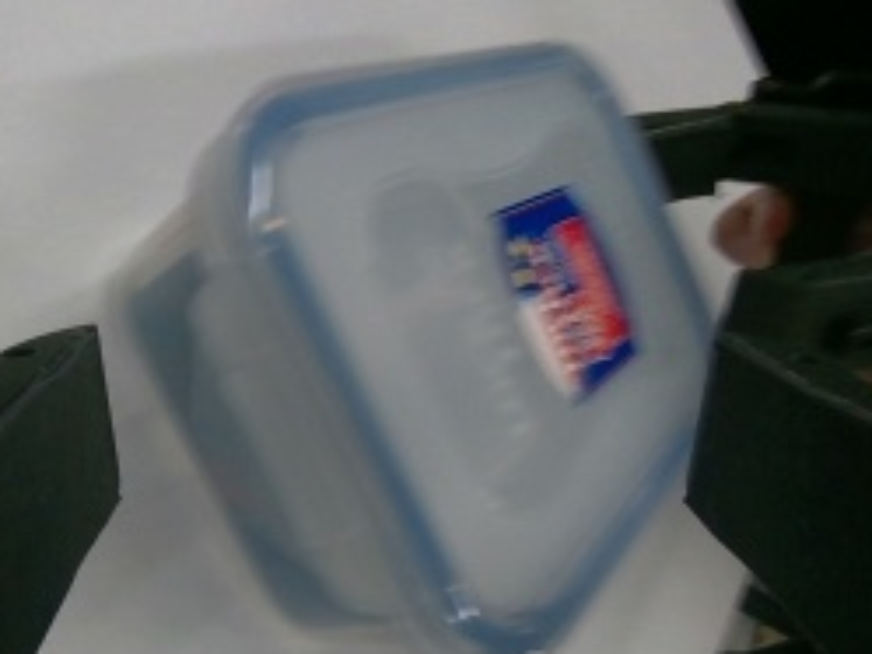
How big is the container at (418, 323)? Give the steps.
Actual span: about 9.1 cm
Edge pixels: (299, 79), (583, 606)
Span in the image = sqrt((583 - 299)^2 + (606 - 79)^2) = 599 px
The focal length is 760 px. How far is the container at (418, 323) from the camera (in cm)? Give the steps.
Distance from the camera = focal length * actual span / span in the image = 760 * 9.1 / 599 = 11.5 cm
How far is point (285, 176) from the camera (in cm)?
10.3
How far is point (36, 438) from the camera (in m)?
0.081
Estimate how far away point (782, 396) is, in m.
0.088
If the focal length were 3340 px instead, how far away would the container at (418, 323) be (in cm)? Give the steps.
Distance from the camera = focal length * actual span / span in the image = 3340 * 9.1 / 599 = 50.7 cm
